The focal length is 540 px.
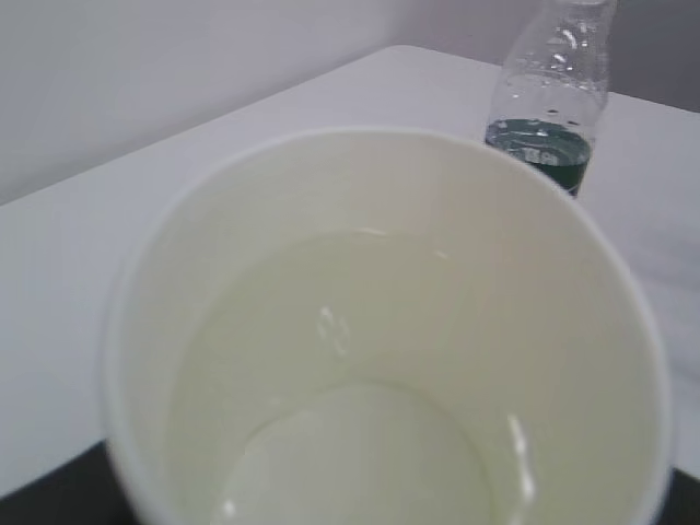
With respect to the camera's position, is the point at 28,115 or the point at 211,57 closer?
the point at 28,115

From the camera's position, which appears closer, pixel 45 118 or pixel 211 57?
pixel 45 118

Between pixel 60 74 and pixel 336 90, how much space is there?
0.946 ft

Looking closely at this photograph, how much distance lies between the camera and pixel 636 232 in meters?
0.40

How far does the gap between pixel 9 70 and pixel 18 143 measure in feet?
0.17

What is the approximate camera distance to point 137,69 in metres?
0.44

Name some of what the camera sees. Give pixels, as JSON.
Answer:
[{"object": "paper cup", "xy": [382, 329]}]

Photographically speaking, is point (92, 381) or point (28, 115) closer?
point (92, 381)

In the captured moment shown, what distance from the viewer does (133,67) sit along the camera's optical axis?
1.446 ft

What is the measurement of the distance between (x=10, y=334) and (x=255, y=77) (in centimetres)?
35.5

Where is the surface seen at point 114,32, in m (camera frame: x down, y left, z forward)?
(-0.162, 0.180, 0.415)

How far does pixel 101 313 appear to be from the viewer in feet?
1.01

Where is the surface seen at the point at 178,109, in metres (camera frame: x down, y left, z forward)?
(-0.124, 0.157, 0.496)

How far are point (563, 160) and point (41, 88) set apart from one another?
0.36 metres

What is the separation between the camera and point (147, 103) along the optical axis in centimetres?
46.5

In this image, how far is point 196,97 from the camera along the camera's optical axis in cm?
50.6

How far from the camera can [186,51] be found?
18.71 inches

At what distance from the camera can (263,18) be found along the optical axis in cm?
53.4
